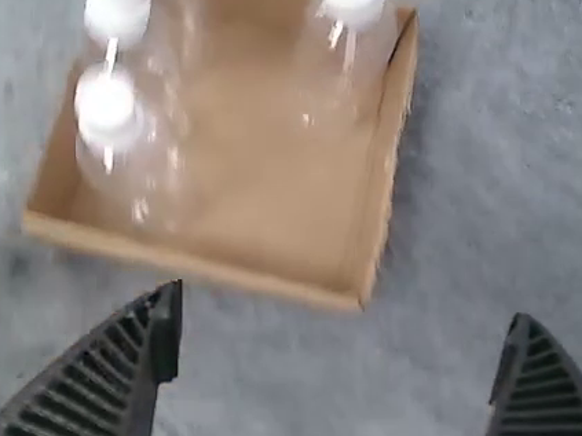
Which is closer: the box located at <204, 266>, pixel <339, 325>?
Out of the box located at <204, 266> and pixel <339, 325>, closest to the camera is the box located at <204, 266>.
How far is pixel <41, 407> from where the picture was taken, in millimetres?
The estimated depth of pixel <41, 407> from the camera is 94 millimetres.
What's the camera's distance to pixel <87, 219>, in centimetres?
From the lens, pixel <87, 219> is about 32.1 centimetres away.
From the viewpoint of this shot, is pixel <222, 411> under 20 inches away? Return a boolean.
true
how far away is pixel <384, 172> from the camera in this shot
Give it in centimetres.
From the lens, pixel <384, 172> is about 29.2 centimetres away.
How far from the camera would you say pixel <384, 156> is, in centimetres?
Pixel <384, 156> sits 30.2 centimetres from the camera.
